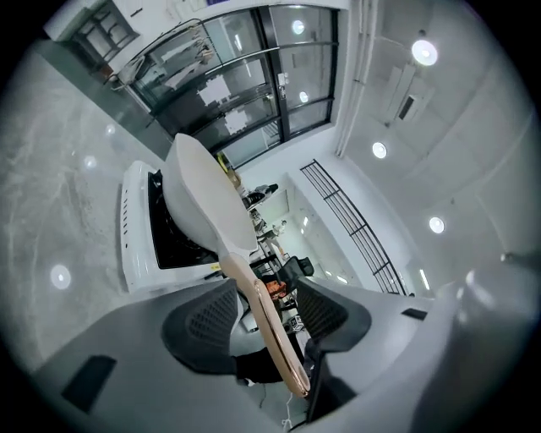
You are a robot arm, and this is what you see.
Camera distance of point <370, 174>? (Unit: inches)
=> The depth is 140.6 inches.
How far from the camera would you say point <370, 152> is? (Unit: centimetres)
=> It's about 316.1 centimetres away.
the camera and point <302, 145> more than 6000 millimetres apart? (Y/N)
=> N
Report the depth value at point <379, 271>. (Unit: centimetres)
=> It's roughly 280.6 centimetres from the lens.
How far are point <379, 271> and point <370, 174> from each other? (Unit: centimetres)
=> Roughly 313.9 centimetres.
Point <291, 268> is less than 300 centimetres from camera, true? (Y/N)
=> Y
